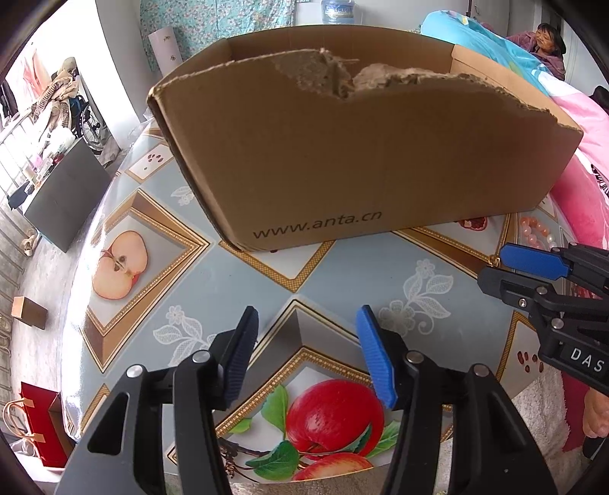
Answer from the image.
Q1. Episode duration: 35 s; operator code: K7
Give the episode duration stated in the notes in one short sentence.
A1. The episode duration is 35 s.

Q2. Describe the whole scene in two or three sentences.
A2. An open cardboard box with a torn edge sits on a table whose cover is printed with fruit, flowers and diamond shapes. Black gripper parts with blue tips reach in from the bottom and right of the view. Around the table are a grey cabinet, a railing, a red paper bag on the floor, and a person in the background at the upper right.

Q3. I want to know how far the point at <495, 254> is from the point at <244, 434>. (Unit: centimetres) Roughly is fine. Just the number.
A3. 22

Q4. How far back from the lens is the round table at <198, 282>? (Unit: centimetres) Roughly is fine. Just the number.
A4. 15

Q5. Distance, the round table at <198, 282> to the point at <484, 299>? (Unit: centimetres) Roughly is fine. Just the number.
A5. 20

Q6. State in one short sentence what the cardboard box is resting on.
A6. The cardboard box is on a table with a patterned cover.

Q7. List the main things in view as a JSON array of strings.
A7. ["cardboard box", "table", "patterned table cover", "gripper", "grey cabinet", "red paper bag", "small brown box", "railing", "bead bracelet", "person"]

